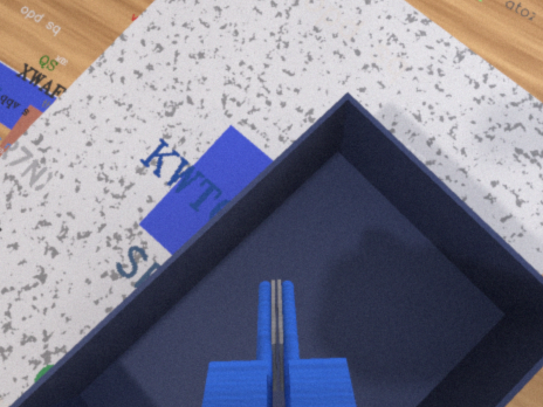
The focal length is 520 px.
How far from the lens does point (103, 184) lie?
32.2 cm

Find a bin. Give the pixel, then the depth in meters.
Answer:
(359, 298), 0.295 meters

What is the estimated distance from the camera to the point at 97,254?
31.4 cm

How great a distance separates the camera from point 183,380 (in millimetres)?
293

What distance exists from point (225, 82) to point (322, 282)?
0.138m

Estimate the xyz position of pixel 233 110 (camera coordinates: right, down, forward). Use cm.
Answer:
(-2.4, -5.8, 32.5)

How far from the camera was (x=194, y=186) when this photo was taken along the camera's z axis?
0.317 meters

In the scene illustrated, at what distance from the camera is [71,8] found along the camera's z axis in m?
0.347

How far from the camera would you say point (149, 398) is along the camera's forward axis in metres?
0.293

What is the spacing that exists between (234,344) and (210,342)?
1.4 cm

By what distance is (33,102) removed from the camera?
0.336 m

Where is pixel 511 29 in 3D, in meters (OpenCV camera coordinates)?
(0.151, -0.109, 0.323)

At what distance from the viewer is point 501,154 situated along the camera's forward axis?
30.8 centimetres
